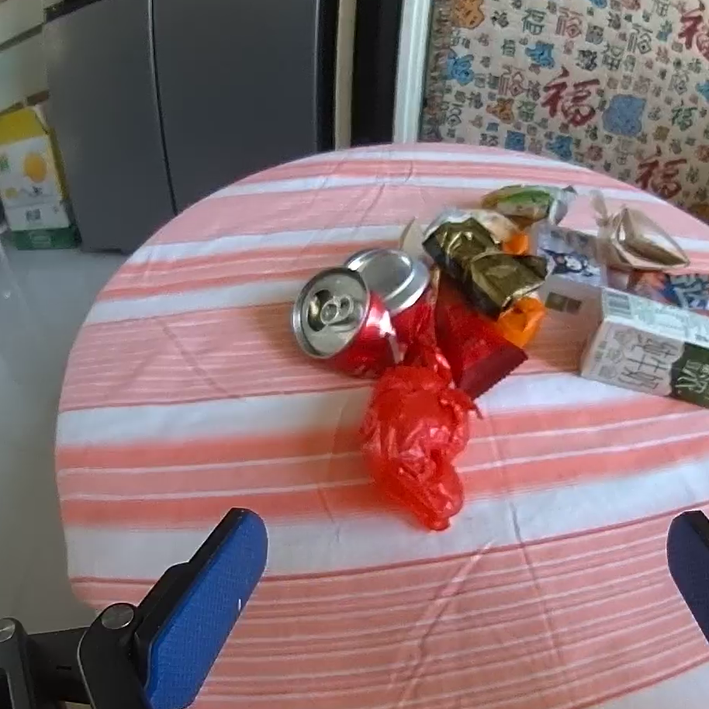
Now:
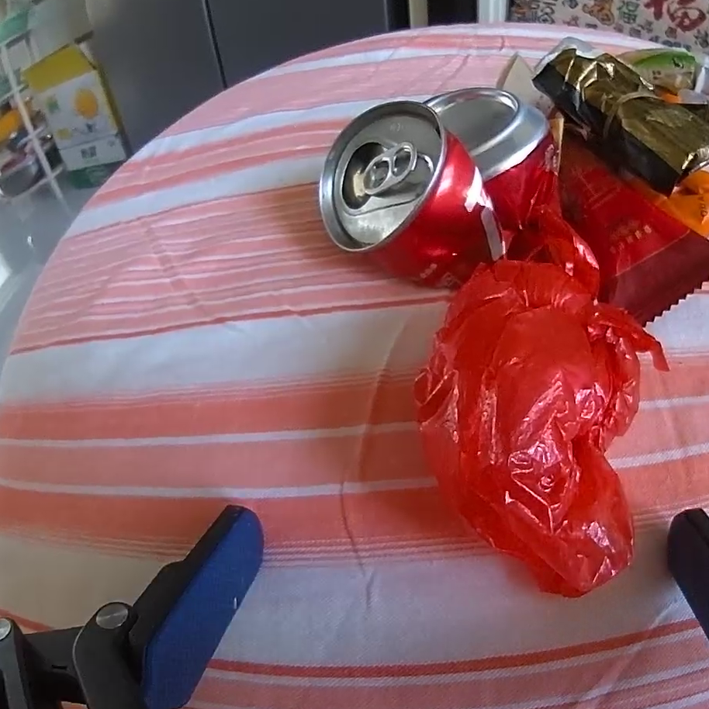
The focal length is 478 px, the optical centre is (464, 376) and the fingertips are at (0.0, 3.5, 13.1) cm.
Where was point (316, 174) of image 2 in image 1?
[283, 299]
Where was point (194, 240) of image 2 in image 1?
[203, 340]
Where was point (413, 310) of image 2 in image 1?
[352, 391]
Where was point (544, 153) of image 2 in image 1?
[426, 296]
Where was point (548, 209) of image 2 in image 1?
[425, 333]
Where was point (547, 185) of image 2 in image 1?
[427, 316]
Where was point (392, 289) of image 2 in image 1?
[339, 379]
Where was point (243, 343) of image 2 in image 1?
[251, 410]
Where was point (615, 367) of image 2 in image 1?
[454, 418]
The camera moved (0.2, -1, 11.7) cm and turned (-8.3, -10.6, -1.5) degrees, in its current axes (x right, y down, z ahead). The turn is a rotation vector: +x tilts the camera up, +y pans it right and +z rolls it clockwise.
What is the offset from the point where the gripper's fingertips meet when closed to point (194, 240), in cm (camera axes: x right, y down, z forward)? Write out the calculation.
Match in image 1: (203, 340)
Lens distortion: large, but it has little effect on this depth
Corrected for the turn = (203, 340) rotated by (8.3, 10.6, 1.5) degrees = (306, 269)
Disparity in x = 306 - 194 = 112 px
Pixels from centre = 306 - 464 = -158 px
Depth = (focal length · move right - pixels from centre · move ahead) / disparity = (478 · 0.2 - (-158) · 11.7) / 112 = (95.6 - (-1848.6)) / 112 = 1944.2 / 112 = 17.4 cm
Right of the camera ≈ -11.4 cm
Down from the camera ≈ -5.8 cm
From the fingertips = (right, down, depth) - fingertips = (-11.4, -5.8, 17.4) - (0.0, 3.5, 13.1) = (-11.4, -9.3, 4.3) cm
Would the fingertips close on that exact spot? no
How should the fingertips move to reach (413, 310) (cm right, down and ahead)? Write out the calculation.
Match in image 1: (352, 391)
Lens distortion: too large to triangulate
Depth ≈ 14.8 cm
Right of the camera = (x - centre x) · depth / focal length = (413 - 464) · 14.8 / 478 = -1.6 cm
Down from the camera = (y - centre y) · depth / focal length = (310 - 376) · 14.8 / 478 = -2.0 cm
From the fingertips = (right, down, depth) - fingertips = (-1.6, -2.0, 14.8) - (0.0, 3.5, 13.1) = (-1.6, -5.5, 1.7) cm
Would the fingertips close on that exact spot? no
